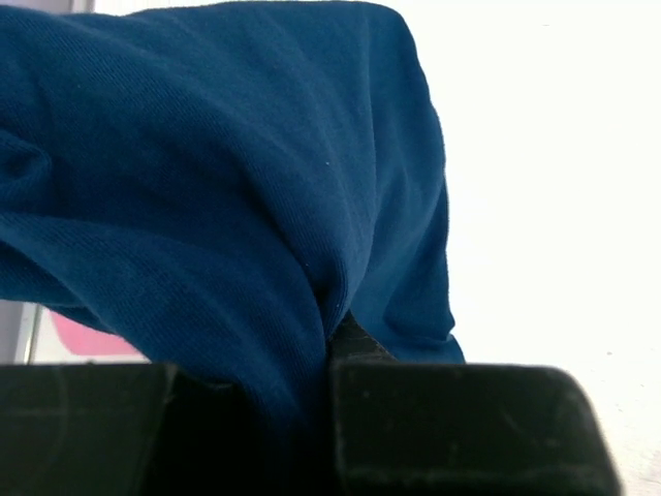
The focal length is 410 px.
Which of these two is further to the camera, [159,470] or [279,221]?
[279,221]

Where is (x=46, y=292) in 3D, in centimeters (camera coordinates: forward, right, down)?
(8.5, -5.8, 0.9)

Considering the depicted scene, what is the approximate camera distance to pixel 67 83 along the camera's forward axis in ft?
0.278

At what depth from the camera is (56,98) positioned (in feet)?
0.279

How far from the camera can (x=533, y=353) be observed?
0.305 m

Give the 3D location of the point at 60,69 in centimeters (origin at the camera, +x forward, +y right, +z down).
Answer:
(8.4, -5.5, -3.8)

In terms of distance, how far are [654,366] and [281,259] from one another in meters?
0.352

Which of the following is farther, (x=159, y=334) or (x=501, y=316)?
(x=501, y=316)

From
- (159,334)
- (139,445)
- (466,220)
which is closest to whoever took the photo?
(139,445)

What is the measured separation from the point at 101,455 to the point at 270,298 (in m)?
0.053

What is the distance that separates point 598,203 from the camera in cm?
30.0

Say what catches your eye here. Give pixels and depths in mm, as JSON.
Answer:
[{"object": "pink t-shirt", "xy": [88, 339], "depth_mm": 275}, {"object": "navy t-shirt", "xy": [207, 196], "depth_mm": 92}]

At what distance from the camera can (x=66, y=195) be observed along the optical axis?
0.088 metres

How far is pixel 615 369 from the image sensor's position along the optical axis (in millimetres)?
307

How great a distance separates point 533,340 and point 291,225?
28.1 cm

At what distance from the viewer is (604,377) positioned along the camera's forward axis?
307mm

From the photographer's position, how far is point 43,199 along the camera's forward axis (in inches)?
3.34

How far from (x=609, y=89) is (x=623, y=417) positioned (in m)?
0.248
